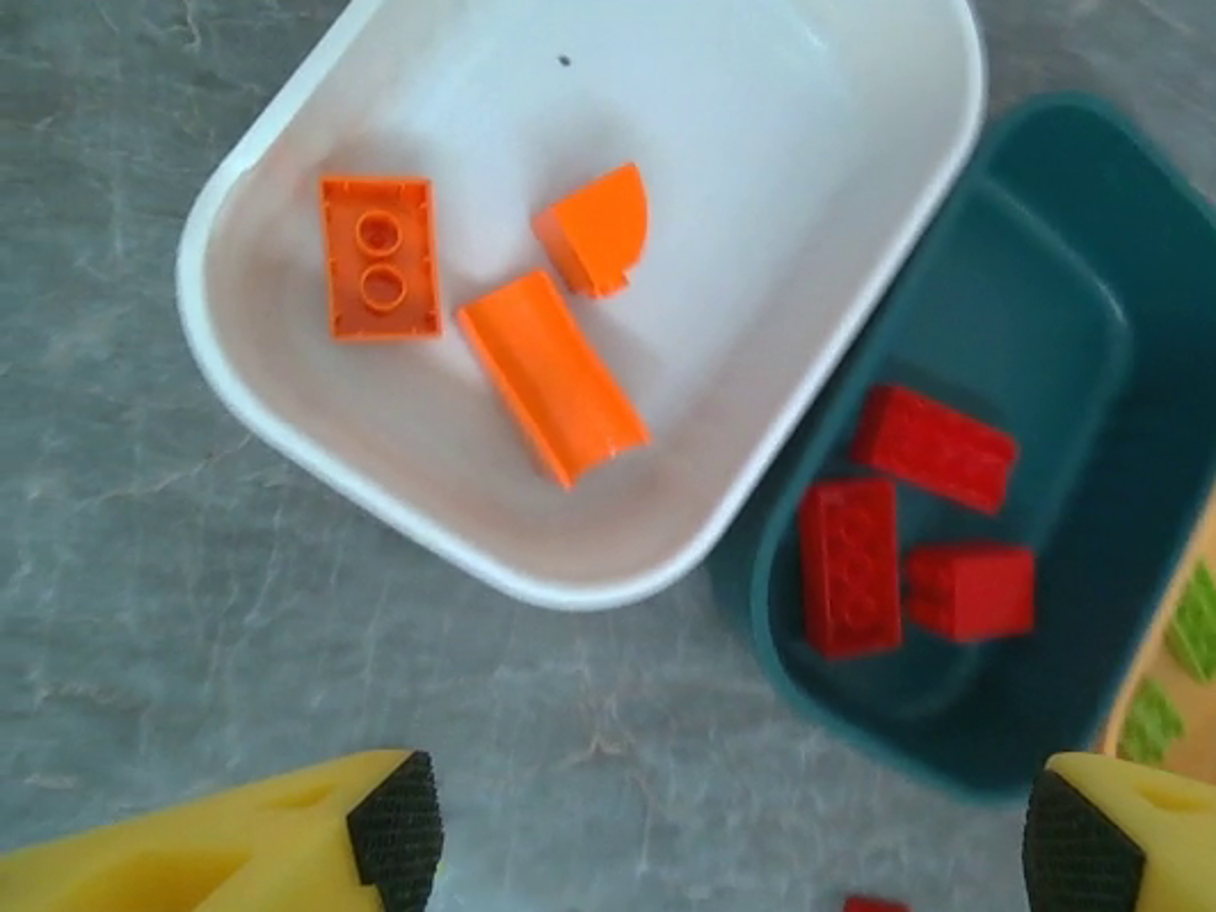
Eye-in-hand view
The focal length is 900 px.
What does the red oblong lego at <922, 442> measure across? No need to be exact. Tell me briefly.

Somewhere near 3 cm.

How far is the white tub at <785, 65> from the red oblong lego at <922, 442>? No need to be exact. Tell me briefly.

Somewhere around 15 cm.

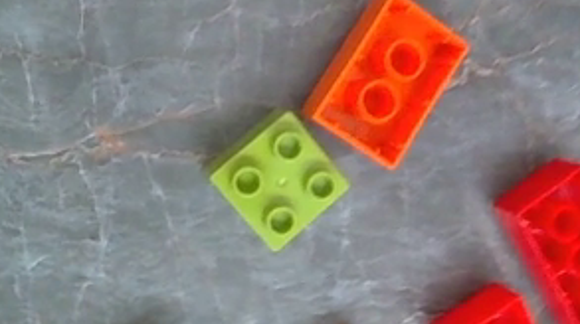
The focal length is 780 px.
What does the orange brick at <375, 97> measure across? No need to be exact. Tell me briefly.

Somewhere near 3 cm.

